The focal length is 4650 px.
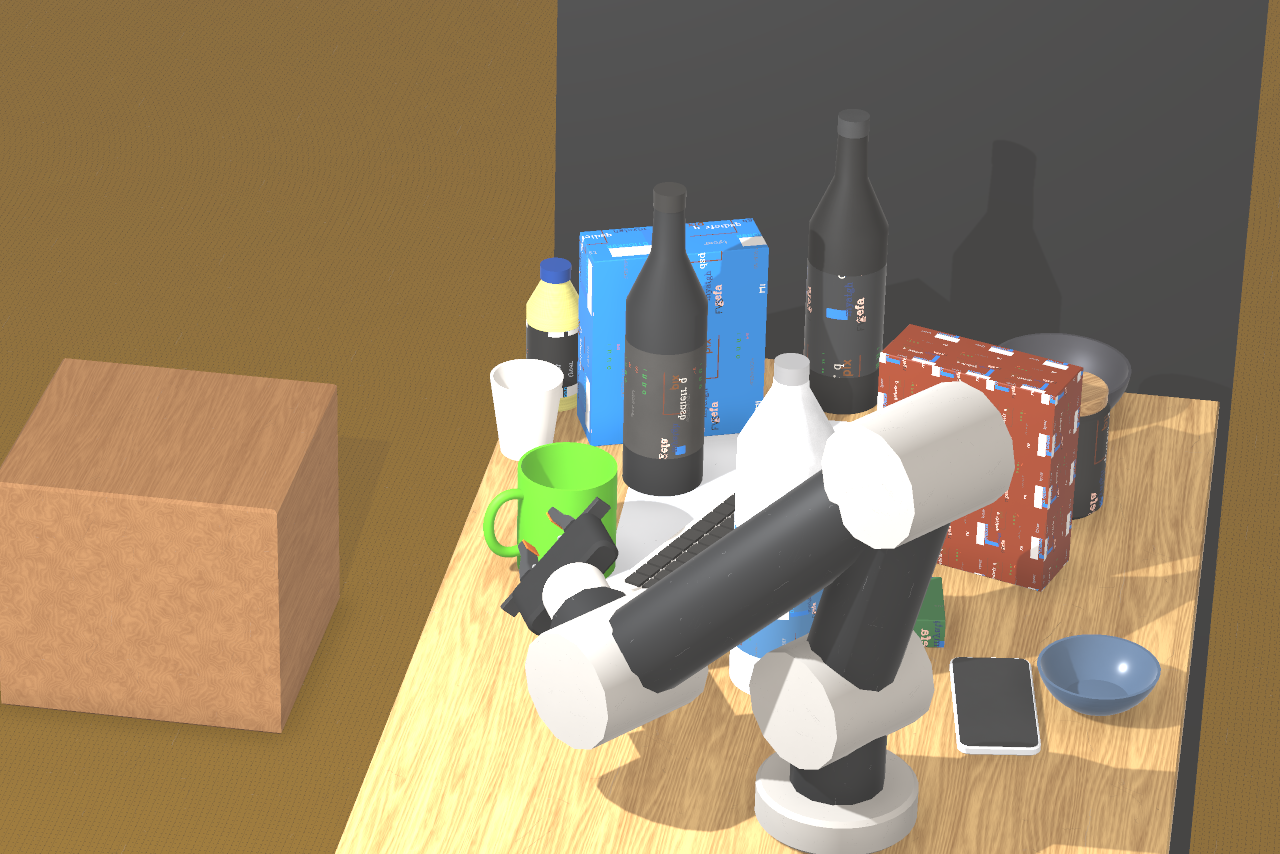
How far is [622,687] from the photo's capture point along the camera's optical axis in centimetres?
379.9

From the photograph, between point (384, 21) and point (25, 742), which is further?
point (384, 21)

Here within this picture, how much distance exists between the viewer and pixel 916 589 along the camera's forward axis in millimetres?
3708

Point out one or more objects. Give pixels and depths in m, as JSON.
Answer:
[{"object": "bottle", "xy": [846, 279], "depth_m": 4.423}]

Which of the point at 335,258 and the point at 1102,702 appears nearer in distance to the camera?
the point at 1102,702

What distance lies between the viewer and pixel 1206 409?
14.824ft

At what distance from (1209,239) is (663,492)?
654 mm

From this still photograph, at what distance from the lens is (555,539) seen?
417.3 centimetres

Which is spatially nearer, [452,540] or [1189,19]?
[1189,19]

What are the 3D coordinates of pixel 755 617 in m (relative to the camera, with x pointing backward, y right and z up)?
(-3.747, 0.093, -0.154)

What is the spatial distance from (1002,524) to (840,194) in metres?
0.396

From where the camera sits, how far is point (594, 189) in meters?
4.696

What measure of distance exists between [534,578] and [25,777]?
1719mm

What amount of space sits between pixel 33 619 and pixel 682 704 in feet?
6.328

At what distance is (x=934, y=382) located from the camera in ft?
13.661

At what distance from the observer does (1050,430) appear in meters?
4.128

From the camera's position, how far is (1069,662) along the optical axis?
407.2cm

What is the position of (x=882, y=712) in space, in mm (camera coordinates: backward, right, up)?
(-3788, 198, -233)
